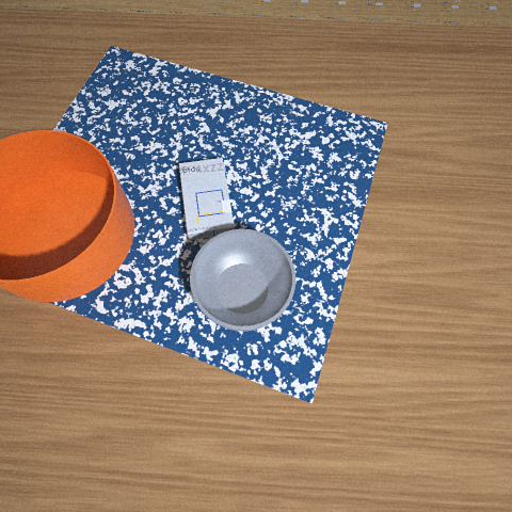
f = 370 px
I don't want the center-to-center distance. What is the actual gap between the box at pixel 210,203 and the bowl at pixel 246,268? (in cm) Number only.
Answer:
2.1
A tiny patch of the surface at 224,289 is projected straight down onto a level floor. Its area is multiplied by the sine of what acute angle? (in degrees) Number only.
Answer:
90
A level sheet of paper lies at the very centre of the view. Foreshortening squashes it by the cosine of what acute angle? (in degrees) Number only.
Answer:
22
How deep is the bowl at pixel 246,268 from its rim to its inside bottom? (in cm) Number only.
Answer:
4.2
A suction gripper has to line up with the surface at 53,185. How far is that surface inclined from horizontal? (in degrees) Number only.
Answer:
0
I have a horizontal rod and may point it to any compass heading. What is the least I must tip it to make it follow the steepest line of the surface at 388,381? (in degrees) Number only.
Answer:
0
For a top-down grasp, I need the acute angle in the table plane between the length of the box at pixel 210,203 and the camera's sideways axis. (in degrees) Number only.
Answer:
80
